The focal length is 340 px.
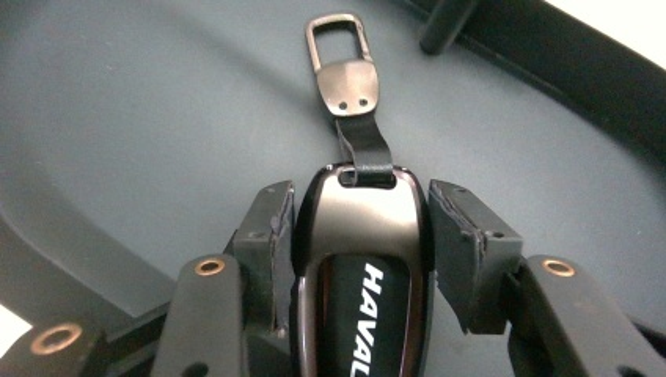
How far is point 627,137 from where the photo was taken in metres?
0.125

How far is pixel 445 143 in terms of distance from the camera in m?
0.126

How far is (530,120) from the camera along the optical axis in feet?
0.418

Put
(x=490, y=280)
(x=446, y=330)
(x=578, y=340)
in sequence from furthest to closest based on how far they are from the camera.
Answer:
(x=446, y=330)
(x=490, y=280)
(x=578, y=340)

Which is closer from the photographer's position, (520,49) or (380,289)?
(380,289)

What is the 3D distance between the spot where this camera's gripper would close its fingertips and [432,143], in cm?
3.9

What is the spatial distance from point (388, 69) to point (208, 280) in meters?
0.100

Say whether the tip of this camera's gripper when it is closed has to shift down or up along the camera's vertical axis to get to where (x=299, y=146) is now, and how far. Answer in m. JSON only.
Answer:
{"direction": "up", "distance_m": 0.022}

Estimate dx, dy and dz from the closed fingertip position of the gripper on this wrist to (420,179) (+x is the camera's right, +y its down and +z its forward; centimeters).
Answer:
(2.3, -1.0, 1.2)

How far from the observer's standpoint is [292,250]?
0.303ft

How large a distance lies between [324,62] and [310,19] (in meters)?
0.018

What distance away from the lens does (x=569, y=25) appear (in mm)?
104

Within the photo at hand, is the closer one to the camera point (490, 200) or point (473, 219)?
point (473, 219)

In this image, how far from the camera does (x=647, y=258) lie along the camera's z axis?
4.83 inches

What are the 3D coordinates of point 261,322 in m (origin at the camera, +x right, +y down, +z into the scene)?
(-0.015, 0.029, 0.074)

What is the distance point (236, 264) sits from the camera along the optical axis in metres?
0.069

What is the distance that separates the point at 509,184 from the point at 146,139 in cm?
13.4

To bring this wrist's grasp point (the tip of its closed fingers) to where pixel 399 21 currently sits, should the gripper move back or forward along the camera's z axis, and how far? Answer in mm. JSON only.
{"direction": "forward", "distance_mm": 19}

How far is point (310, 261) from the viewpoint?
89 millimetres

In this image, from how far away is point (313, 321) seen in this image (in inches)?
3.50

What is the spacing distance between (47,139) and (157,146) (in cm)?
4.0

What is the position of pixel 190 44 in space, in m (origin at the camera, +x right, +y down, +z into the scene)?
(-0.053, -0.054, 0.128)

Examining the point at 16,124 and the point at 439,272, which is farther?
the point at 16,124

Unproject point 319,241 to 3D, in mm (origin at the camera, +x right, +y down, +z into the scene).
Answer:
(-3, 14, 89)

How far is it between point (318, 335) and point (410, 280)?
0.092ft

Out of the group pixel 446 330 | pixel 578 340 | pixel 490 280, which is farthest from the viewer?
pixel 446 330

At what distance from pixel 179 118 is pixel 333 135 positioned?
5.7 centimetres
